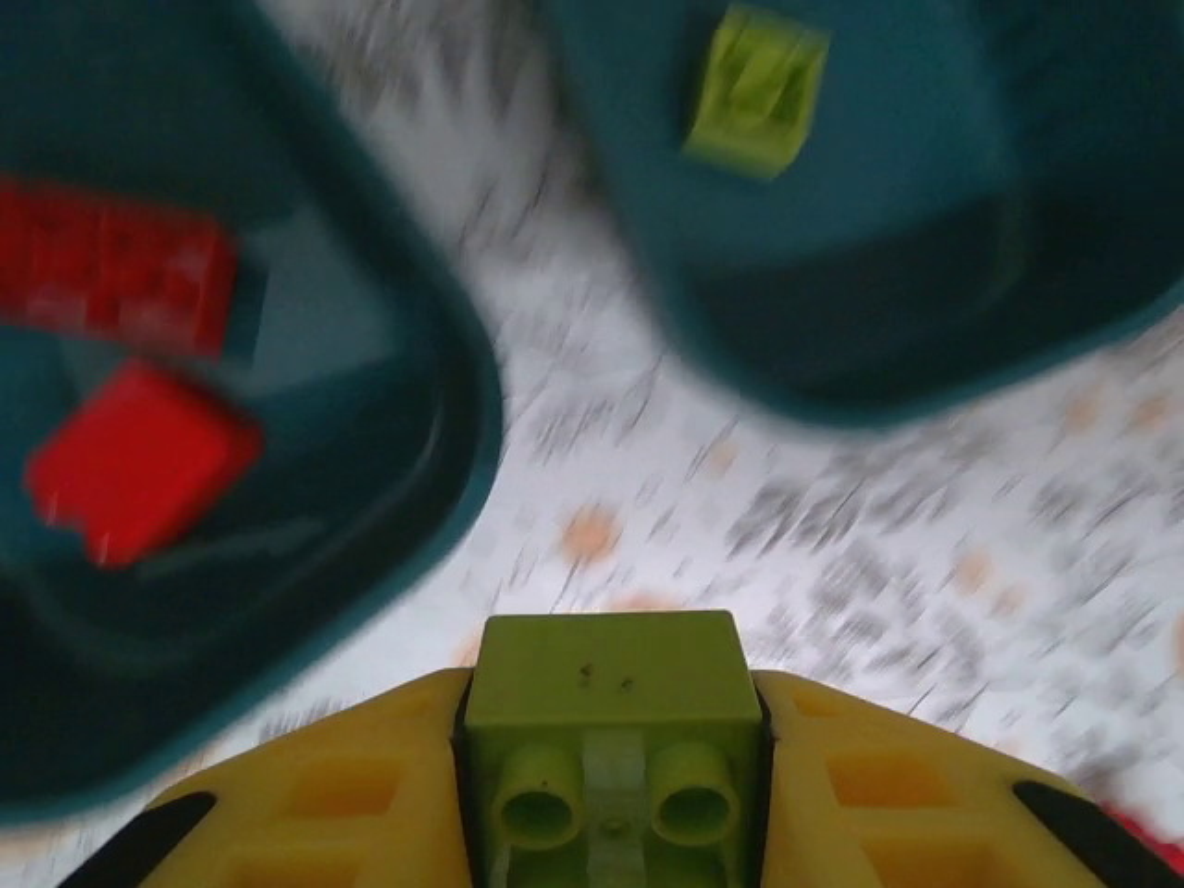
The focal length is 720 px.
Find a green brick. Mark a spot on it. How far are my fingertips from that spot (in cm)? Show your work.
Where the fingertips would meet: at (612, 708), depth ~ 9.4 cm
Green brick: at (615, 729), depth ~ 7.3 cm
Ahead = object depth - fingertip depth = 7.3 - 9.4 = -2.1 cm
Right of the fingertips ~ 0.0 cm
Down from the fingertips ~ -0.5 cm
Straight-line distance = sqrt(ahead**2 + right**2 + down**2) = sqrt((-2.1)**2 + 0.0**2 + (-0.5)**2) = 2.2 cm
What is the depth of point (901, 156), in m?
0.239
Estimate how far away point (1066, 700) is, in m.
0.256
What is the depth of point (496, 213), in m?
0.223
